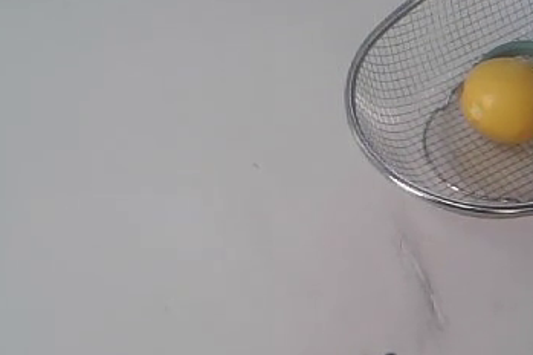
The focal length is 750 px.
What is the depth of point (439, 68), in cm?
55.0
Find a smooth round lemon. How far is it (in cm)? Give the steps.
Position in the image: (510, 98)
Edges: (510, 58), (510, 143)
Apparent size = 143 - 58 = 85 px
Physical size ≈ 5.5 cm
Distance from the camera = focal length · physical size / apparent size = 750 · 5.5 / 85 = 48.5 cm
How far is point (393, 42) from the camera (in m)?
0.52
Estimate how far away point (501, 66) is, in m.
0.49
